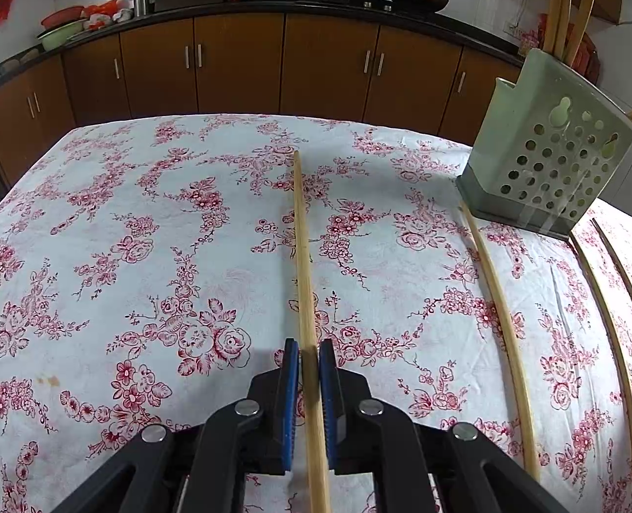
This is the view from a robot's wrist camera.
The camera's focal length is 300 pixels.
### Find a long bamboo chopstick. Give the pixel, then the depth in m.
(302, 249), 0.17 m

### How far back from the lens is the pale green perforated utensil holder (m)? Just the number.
0.16

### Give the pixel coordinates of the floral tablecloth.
(113, 249)

